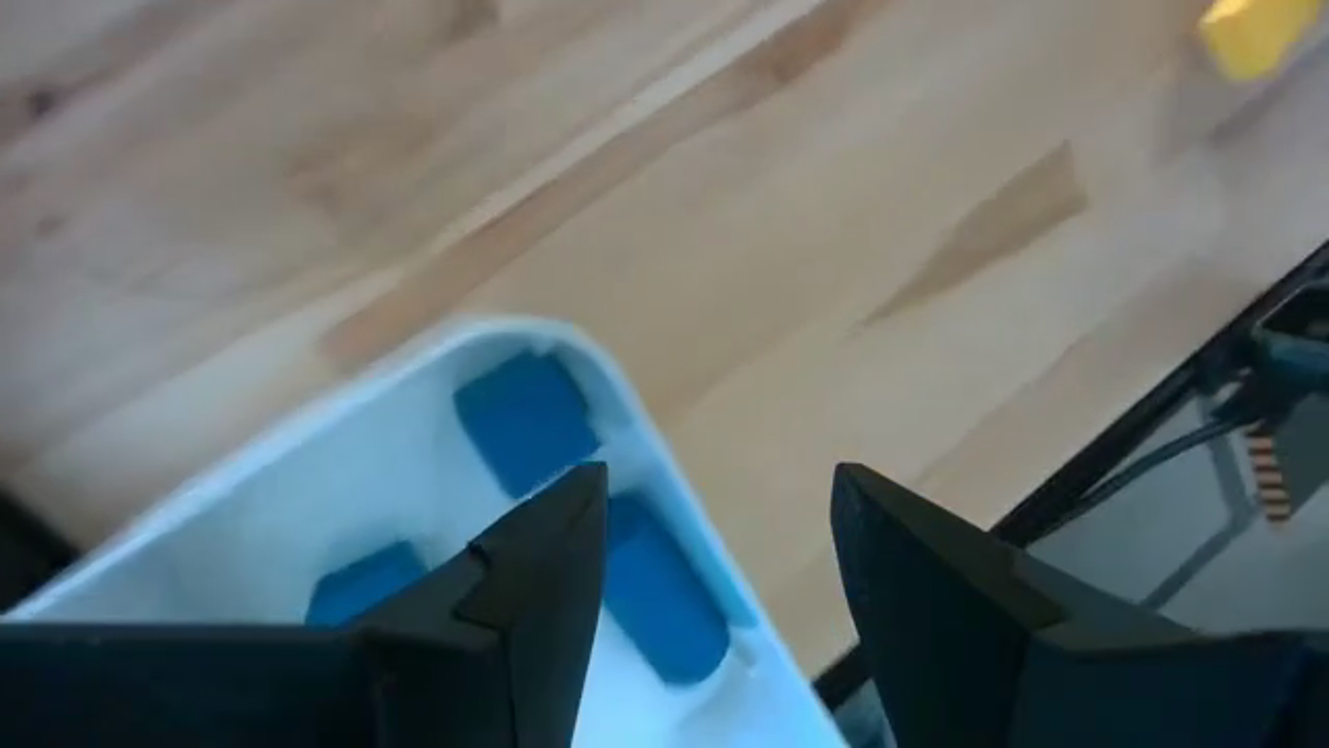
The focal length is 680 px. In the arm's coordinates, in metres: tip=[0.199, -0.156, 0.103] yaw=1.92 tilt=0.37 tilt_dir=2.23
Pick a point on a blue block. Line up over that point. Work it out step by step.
Blue block: pixel (524, 404)
Where the gripper would land: (575, 360)
Offset right in the image ≈ -0.020 m
Offset up in the image ≈ -0.006 m
Image right, in the arm's axes = (cos(yaw), sin(yaw)) = (cos(1.92), sin(1.92)) = (-0.342, 0.940)
Image up, in the arm's axes = (-sin(yaw), cos(yaw)) = (-0.940, -0.342)
Move = offset right × image right + offset up × image up = -0.020 × (-0.342, 0.940) + (-0.006) × (-0.940, -0.342) = (0.012, -0.017) m
New position = tip + move = (0.199, -0.156) + (0.012, -0.017) = (0.211, -0.173) m
Length of the move = √(0.012² + (-0.017)²) = 0.021 m
Lined up before moving (within 0.02 m)? 0.021 ≥ 0.02, so no
